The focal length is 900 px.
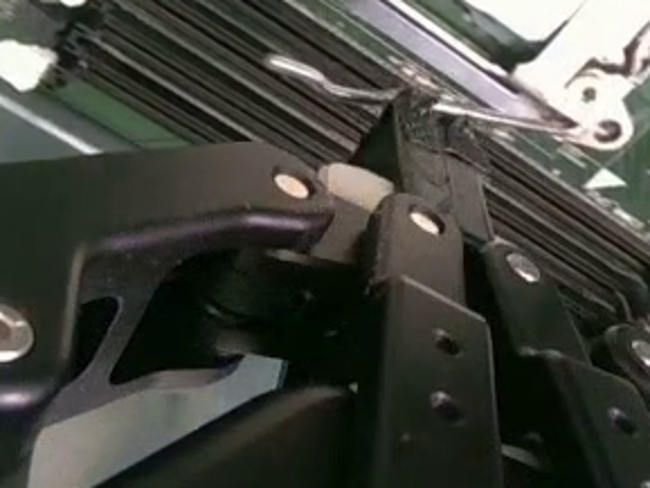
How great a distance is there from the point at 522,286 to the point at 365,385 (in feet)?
0.132

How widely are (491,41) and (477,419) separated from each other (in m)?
0.105

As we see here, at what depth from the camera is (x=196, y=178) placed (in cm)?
10.2

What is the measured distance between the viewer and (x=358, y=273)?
0.112 meters

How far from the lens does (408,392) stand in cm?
8.2

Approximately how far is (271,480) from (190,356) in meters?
0.035

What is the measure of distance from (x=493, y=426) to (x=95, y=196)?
0.045 meters

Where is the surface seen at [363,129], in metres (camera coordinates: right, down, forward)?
(0.008, -0.024, 0.186)

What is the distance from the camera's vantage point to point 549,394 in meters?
0.097

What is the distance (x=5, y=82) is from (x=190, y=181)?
9.8 centimetres

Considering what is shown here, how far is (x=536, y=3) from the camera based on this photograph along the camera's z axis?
16.2 centimetres

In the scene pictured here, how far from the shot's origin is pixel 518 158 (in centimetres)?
18.9

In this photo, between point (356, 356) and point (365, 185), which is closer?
point (356, 356)

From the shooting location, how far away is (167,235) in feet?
0.306

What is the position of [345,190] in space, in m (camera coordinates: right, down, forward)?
(0.003, -0.008, 0.128)

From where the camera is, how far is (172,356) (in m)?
0.107

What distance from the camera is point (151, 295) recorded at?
9.8 centimetres

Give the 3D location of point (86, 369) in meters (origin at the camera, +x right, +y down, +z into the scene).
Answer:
(-0.024, 0.013, 0.093)
